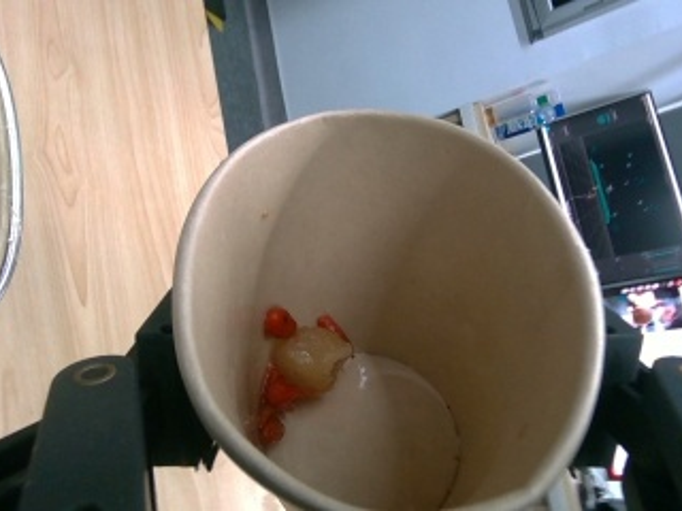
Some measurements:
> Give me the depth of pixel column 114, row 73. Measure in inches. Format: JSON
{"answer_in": 15.2}
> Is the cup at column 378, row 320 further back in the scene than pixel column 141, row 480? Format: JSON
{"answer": true}
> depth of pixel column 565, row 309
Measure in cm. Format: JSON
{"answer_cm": 7.9}
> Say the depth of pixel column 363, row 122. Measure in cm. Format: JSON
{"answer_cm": 9.3}
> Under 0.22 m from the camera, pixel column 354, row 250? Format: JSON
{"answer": true}
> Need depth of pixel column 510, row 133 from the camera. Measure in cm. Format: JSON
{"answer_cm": 152.1}
